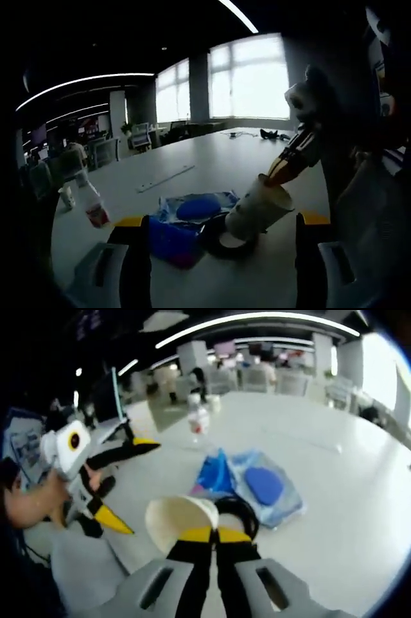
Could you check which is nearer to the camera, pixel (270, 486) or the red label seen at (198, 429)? pixel (270, 486)
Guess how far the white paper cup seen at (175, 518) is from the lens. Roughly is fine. 12 centimetres
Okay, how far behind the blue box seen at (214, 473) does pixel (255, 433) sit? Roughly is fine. 14 centimetres
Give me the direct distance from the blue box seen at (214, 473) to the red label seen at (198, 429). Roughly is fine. 15 centimetres
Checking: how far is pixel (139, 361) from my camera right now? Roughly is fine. 371 centimetres
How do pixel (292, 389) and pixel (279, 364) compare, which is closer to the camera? pixel (292, 389)
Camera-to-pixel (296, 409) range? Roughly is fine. 59 centimetres
